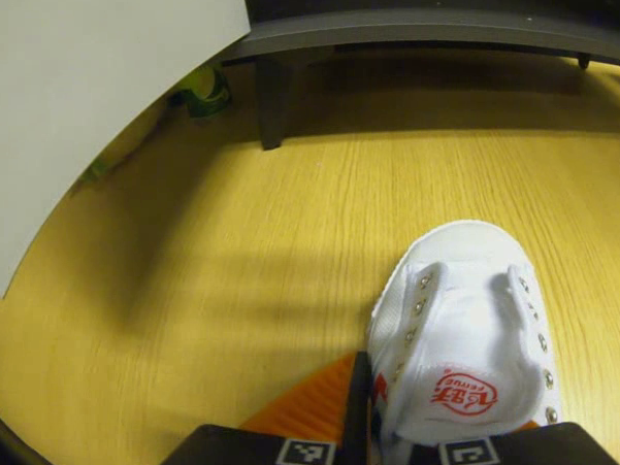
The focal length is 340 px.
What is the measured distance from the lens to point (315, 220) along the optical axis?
0.776 feet

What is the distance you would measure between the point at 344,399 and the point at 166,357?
0.14 metres

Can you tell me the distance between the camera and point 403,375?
0.11 metres

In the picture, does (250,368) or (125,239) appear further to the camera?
(125,239)

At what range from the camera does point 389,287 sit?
6.34 inches

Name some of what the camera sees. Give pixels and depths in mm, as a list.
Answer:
- yellow table [223,241]: 242 mm

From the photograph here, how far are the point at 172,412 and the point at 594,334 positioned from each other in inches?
10.13

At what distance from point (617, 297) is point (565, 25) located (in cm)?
26.3

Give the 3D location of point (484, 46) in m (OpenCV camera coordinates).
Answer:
(0.272, -0.351, 0.406)

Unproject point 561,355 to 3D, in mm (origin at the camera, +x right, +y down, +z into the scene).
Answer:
(131, 83, 131)

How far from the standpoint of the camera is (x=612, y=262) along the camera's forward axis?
0.497 feet

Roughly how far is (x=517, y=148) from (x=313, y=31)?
20.6 cm

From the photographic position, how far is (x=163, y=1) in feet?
0.39

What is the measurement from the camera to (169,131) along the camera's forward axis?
37.8 centimetres

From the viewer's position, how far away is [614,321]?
0.13 metres

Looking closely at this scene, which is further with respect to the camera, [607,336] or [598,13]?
[598,13]

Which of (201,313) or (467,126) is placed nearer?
(201,313)

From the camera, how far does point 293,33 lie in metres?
0.20
